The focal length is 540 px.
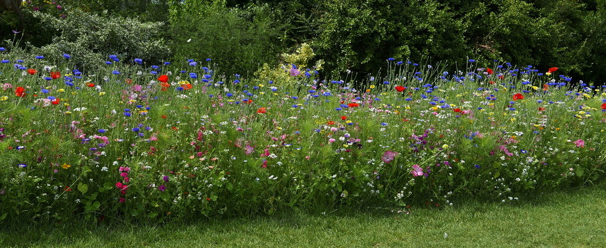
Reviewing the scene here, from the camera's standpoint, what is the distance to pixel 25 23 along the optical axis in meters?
10.2

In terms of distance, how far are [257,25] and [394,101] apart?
6.16 metres

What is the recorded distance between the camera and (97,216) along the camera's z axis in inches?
157

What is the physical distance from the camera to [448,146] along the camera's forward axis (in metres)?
4.96

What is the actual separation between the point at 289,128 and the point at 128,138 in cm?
142

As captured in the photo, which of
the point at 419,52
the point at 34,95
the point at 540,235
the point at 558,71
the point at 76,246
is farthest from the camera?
the point at 558,71

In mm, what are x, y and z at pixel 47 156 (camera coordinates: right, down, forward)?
(-1795, 229, 3831)

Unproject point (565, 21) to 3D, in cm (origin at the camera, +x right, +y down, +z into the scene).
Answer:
(605, -236, 1253)

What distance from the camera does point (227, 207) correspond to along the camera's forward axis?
13.9 ft

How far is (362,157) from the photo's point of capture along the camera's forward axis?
15.1 feet

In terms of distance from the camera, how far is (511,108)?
219 inches

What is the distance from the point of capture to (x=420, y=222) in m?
4.45

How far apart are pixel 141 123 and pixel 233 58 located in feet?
16.5

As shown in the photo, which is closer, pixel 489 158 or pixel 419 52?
pixel 489 158

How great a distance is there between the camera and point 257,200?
4301mm

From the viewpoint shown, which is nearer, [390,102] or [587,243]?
[587,243]

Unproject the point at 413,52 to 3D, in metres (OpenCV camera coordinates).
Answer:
(2.04, -1.32, 10.04)

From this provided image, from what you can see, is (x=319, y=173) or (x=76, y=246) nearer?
(x=76, y=246)

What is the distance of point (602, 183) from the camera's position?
5.76m

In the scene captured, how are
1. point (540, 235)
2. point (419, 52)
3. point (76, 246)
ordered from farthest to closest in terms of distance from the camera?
point (419, 52) → point (540, 235) → point (76, 246)

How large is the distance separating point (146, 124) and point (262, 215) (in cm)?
124

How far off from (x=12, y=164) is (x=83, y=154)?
1.51ft

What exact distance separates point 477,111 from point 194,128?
2.92 meters
